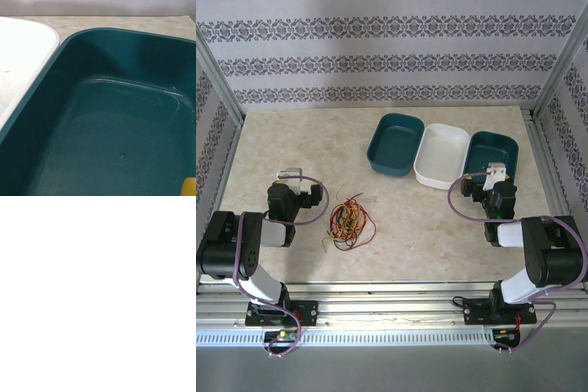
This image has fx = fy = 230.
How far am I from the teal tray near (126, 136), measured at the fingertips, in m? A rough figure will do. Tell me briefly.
0.14 m in a straight line.
